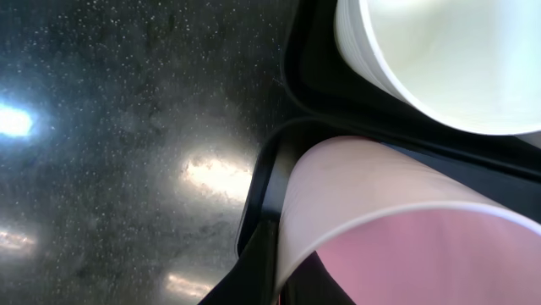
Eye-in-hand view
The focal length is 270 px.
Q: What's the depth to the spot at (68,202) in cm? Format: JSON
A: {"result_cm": 17.3}
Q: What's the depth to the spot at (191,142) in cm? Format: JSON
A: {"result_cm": 16.0}
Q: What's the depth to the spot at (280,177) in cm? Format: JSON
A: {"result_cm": 16.1}
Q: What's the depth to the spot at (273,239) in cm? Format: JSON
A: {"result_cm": 8.4}
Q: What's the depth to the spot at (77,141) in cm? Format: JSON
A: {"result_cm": 16.3}
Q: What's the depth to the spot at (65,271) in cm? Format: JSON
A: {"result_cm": 18.5}
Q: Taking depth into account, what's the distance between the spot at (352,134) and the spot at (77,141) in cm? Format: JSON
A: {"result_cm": 16.1}
